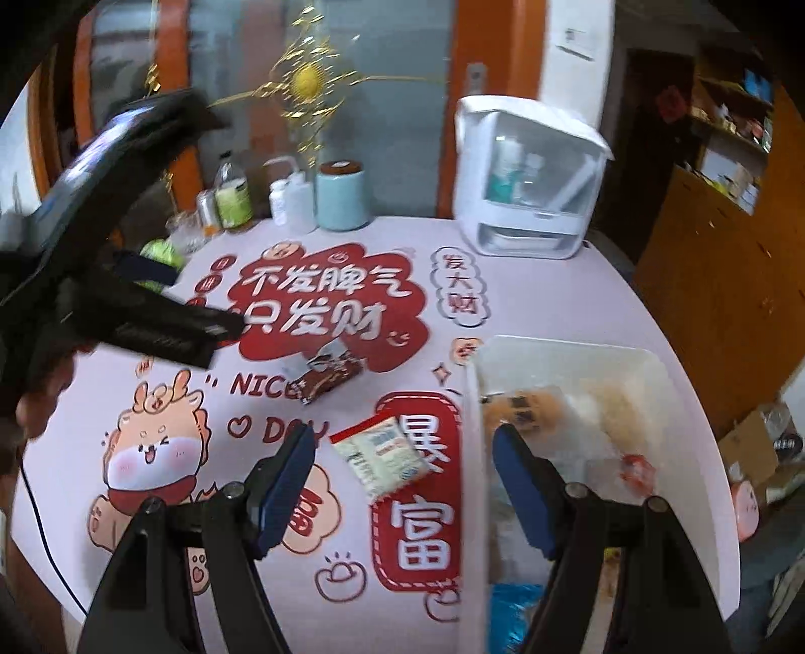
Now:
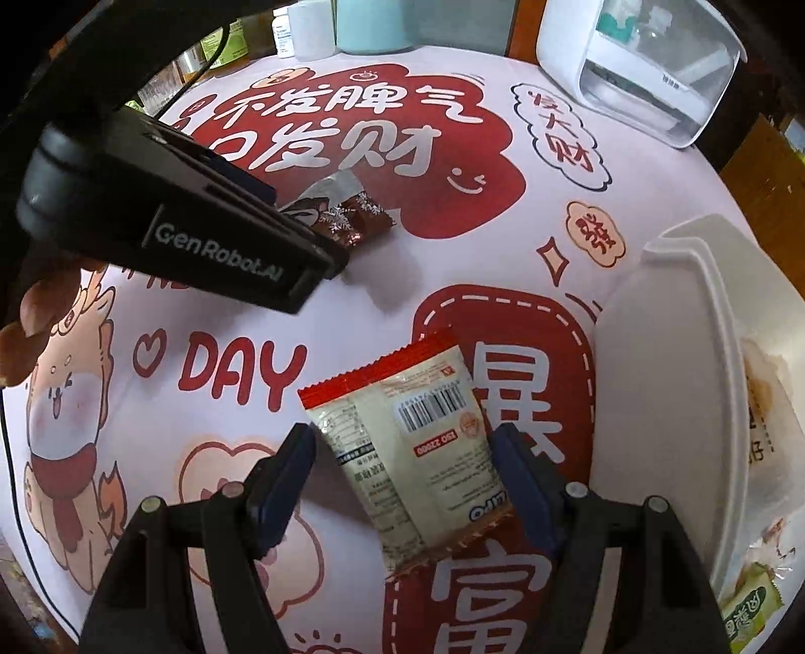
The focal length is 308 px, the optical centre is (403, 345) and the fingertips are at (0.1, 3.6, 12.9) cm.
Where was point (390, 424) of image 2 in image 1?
[367, 444]
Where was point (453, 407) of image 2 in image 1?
[392, 437]
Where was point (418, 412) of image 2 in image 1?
[378, 440]
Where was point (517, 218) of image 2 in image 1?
[423, 355]
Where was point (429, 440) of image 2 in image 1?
[383, 449]
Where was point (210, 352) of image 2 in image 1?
[280, 425]
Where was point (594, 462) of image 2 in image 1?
[463, 458]
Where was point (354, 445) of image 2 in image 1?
[353, 453]
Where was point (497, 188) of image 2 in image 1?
[414, 340]
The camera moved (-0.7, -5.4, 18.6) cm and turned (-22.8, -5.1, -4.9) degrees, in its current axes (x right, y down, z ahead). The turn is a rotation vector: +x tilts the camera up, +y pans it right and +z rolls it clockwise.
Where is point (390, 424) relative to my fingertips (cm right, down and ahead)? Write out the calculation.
Match in image 1: (367, 444)
Lens distortion: small
Corrected for the turn = (367, 444) rotated by (22.8, 5.1, 4.9) degrees = (393, 316)
Disparity in y = 316 − 424 = -108 px
Pixels from centre = 316 − 345 = -29 px
Depth = (focal length × move down − pixels from centre × move ahead) ÷ disparity = (308 × (-5.4) − (-29) × 18.6) ÷ (-108) = (-1663.2 − (-539.4)) ÷ (-108) = -1123.8 ÷ (-108) = 10.4 cm
Right of the camera = (x − centre x) × depth ÷ focal length = (390 − 403) × 10.4 ÷ 308 = -0.4 cm
Down from the camera = (y − centre y) × depth ÷ focal length = (424 − 345) × 10.4 ÷ 308 = 2.7 cm
Offset = (right, down, depth) − fingertips = (-0.4, 2.7, 10.4) − (0.1, 3.6, 12.9) = (-0.5, -0.9, -2.5) cm
Between the fingers? maybe
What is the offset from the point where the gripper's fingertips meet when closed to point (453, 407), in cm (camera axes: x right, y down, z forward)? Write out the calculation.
Match in image 1: (392, 437)
Lens distortion: small
Corrected for the turn = (392, 437) rotated by (22.8, 5.1, 4.9) degrees = (417, 312)
Disparity in y = 312 − 407 = -95 px
Pixels from centre = 312 − 345 = -33 px
Depth = (focal length × move down − pixels from centre × move ahead) ÷ disparity = (308 × (-5.4) − (-33) × 18.6) ÷ (-95) = (-1663.2 − (-613.8)) ÷ (-95) = -1049.4 ÷ (-95) = 11.0 cm
Right of the camera = (x − centre x) × depth ÷ focal length = (453 − 403) × 11.0 ÷ 308 = 1.8 cm
Down from the camera = (y − centre y) × depth ÷ focal length = (407 − 345) × 11.0 ÷ 308 = 2.2 cm
Offset = (right, down, depth) − fingertips = (1.8, 2.2, 11.0) − (0.1, 3.6, 12.9) = (1.7, -1.4, -1.9) cm
Between the fingers? maybe
